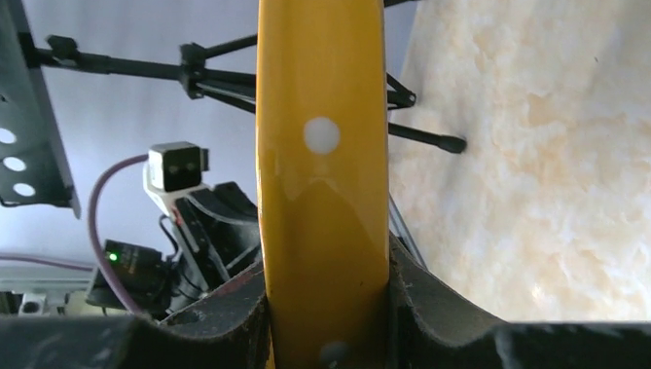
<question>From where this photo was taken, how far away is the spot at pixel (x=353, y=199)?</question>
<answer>Roughly 86 mm.</answer>
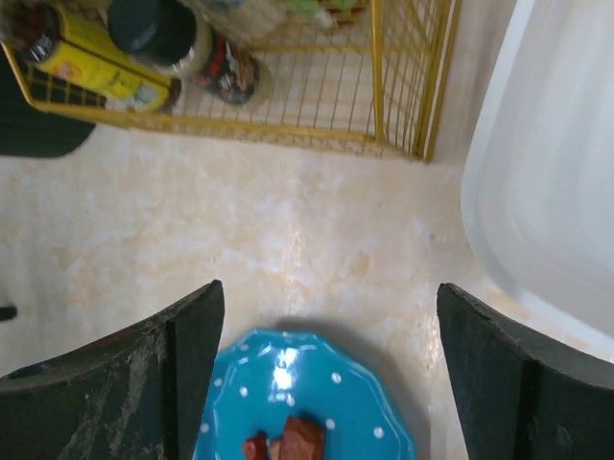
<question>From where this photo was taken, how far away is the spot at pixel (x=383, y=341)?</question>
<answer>Roughly 304 mm.</answer>
